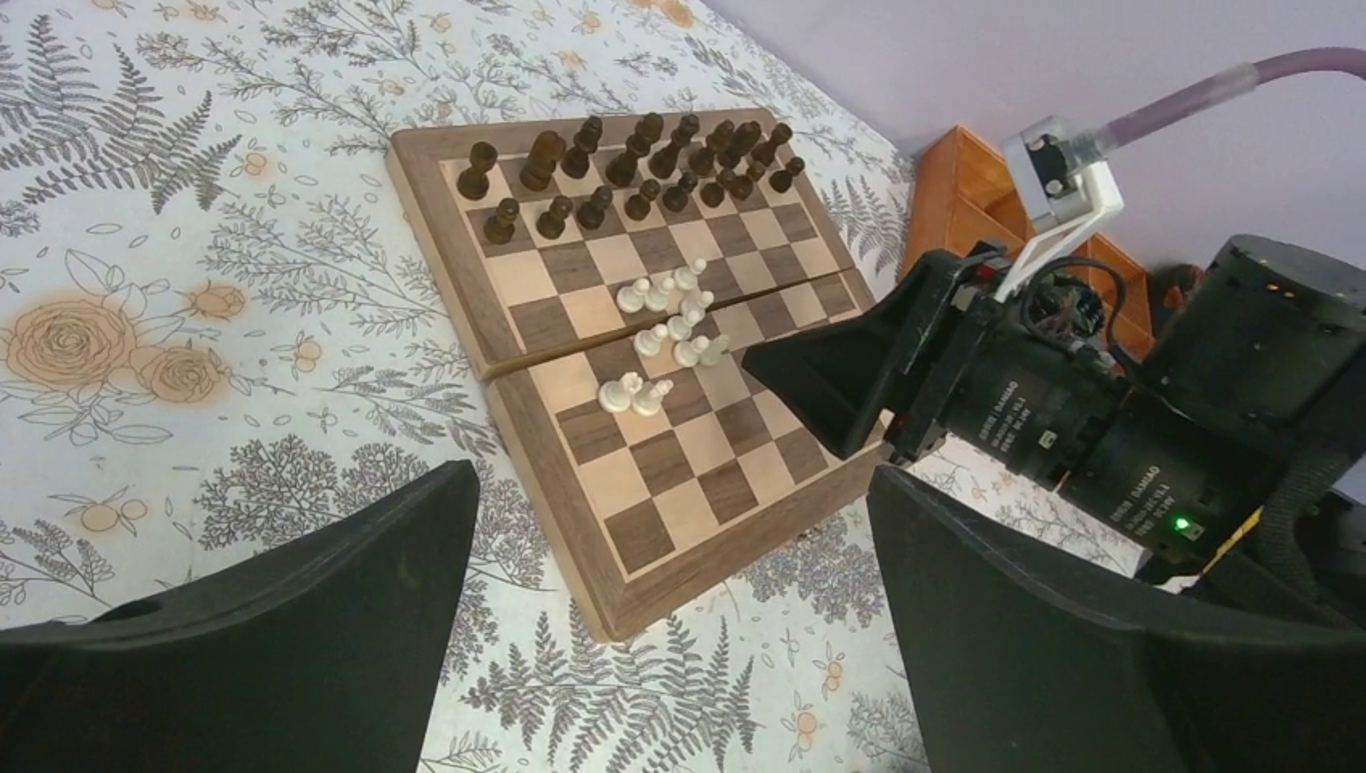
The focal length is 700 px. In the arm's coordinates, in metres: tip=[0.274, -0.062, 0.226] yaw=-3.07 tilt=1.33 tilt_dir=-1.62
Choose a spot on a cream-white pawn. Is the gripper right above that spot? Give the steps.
Cream-white pawn: at (619, 390)
Where the gripper would land: (467, 606)
Error right in the picture ≈ 0.058 m
Error up in the picture ≈ 0.112 m
Picture right, in the arm's axes = (cos(yaw), sin(yaw)) = (cos(-3.07), sin(-3.07)) = (-0.997, -0.072)
Picture up, in the arm's axes = (-sin(yaw), cos(yaw)) = (0.072, -0.997)
Move = error right × picture right + error up × picture up = 0.058 × (-0.997, -0.072) + 0.112 × (0.072, -0.997) = (-0.050, -0.116) m
Target = tip + move = (0.274, -0.062) + (-0.050, -0.116) = (0.224, -0.178) m
Distance to move = √((-0.050)² + (-0.116)²) = 0.126 m
Lined up (within 0.02 m)? 0.126 ≥ 0.02, so no
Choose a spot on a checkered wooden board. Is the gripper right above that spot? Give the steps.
Checkered wooden board: at (529, 289)
Where the gripper would land: (467, 606)
Error right in the picture ≈ 0.006 m
Error up in the picture ≈ 0.163 m
Picture right, in the arm's axes = (cos(yaw), sin(yaw)) = (cos(-3.07), sin(-3.07)) = (-0.997, -0.072)
Picture up, in the arm's axes = (-sin(yaw), cos(yaw)) = (0.072, -0.997)
Move = error right × picture right + error up × picture up = 0.006 × (-0.997, -0.072) + 0.163 × (0.072, -0.997) = (0.006, -0.163) m
Target = tip + move = (0.274, -0.062) + (0.006, -0.163) = (0.280, -0.225) m
Distance to move = √(0.006² + (-0.163)²) = 0.163 m
Lined up (within 0.02 m)? 0.163 ≥ 0.02, so no
